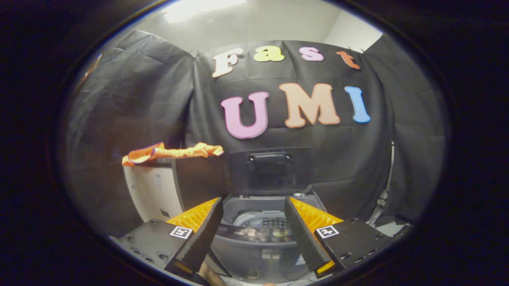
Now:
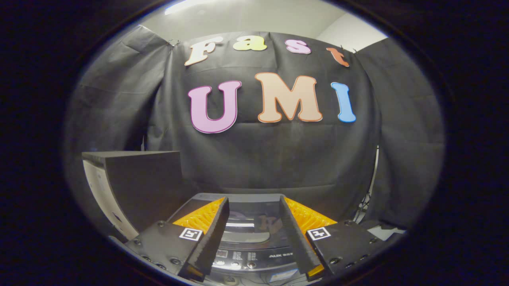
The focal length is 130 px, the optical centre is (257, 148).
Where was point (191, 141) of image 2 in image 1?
[227, 145]
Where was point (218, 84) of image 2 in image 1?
[248, 95]
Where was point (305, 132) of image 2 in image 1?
[326, 134]
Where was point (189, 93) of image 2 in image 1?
[222, 103]
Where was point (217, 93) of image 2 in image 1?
[248, 103]
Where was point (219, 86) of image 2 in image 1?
[249, 97]
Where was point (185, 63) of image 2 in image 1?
[212, 75]
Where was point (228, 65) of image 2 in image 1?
[254, 77]
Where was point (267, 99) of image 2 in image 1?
[291, 107]
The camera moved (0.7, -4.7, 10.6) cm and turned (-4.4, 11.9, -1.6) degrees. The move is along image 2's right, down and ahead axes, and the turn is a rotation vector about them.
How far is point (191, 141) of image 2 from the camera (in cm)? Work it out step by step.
In image 1: (227, 145)
Lens distortion: too large to triangulate
Estimated depth ~ 62.2 cm
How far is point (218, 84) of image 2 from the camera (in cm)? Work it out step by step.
In image 1: (248, 95)
Lens distortion: too large to triangulate
Estimated depth ~ 58.9 cm
